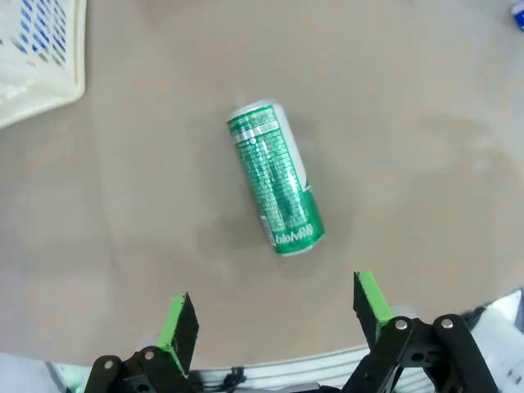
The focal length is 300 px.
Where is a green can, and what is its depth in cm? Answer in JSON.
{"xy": [274, 188], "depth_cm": 25.0}
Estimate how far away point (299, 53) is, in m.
0.28
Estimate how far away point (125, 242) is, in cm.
28.4
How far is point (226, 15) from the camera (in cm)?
26.7
